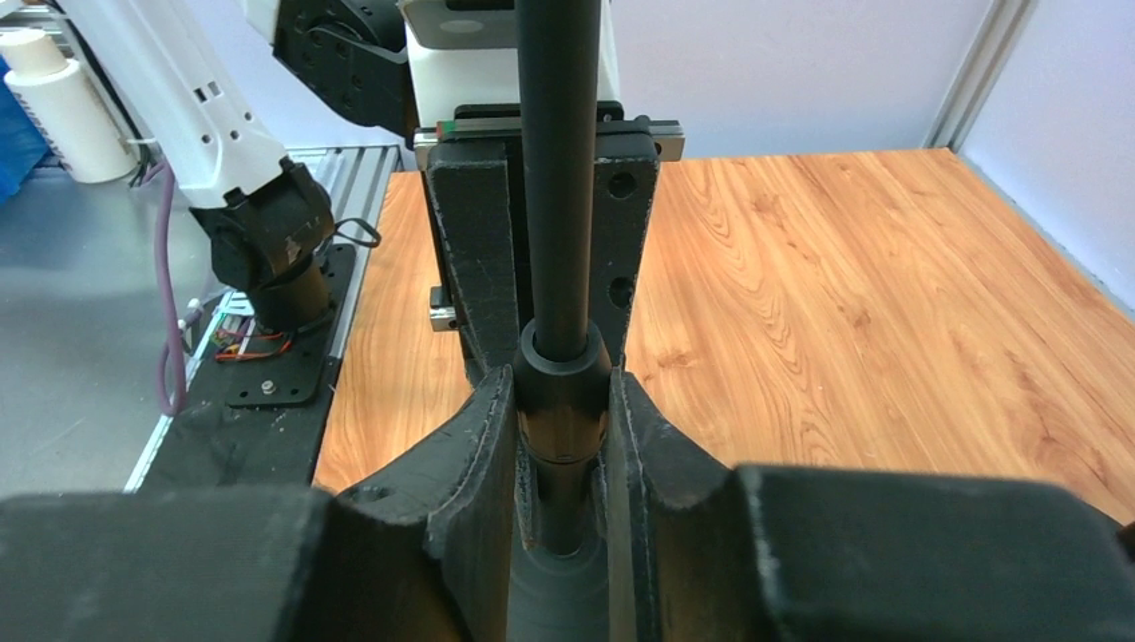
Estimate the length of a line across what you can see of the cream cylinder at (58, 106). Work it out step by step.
Actual span ≈ 7.4 cm
Opposite edges: (35, 123), (90, 85)
Span in the image = √((90 - 35)² + (123 - 85)²) = 67 px
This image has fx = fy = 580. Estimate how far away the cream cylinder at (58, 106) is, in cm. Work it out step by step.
Distance = focal length × actual span / span in the image = 580 × 7.4 / 67 = 64.1 cm
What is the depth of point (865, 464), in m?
0.417
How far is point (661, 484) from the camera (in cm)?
7.6
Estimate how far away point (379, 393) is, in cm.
46.8
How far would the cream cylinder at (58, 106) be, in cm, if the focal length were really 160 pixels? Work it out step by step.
Distance = focal length × actual span / span in the image = 160 × 7.4 / 67 = 17.7 cm
